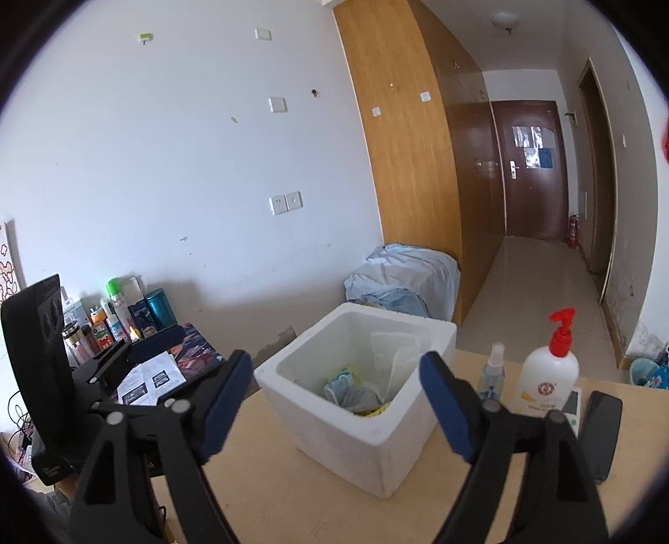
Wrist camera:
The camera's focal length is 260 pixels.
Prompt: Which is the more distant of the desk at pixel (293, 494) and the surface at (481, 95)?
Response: The more distant is the surface at (481, 95).

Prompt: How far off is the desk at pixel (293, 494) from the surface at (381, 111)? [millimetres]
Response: approx 1825 millimetres

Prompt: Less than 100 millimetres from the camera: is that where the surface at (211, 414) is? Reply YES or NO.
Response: YES.

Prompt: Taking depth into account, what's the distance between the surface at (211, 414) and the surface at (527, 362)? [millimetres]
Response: Roughly 315 millimetres in a straight line.

